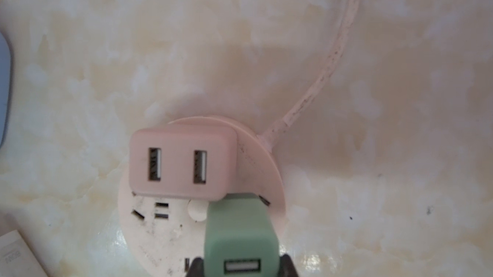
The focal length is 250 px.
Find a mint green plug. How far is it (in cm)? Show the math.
Position in the image: (242, 253)
Endpoints: (204, 272), (278, 272)
Size in the image = 278 − 204 = 74 px
Physical size ≈ 2.3 cm
Depth = focal length × physical size ÷ size in the image = 250 × 2.3 ÷ 74 = 7.8 cm
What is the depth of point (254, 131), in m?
0.17
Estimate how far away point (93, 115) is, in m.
0.17
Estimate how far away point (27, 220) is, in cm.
18.5
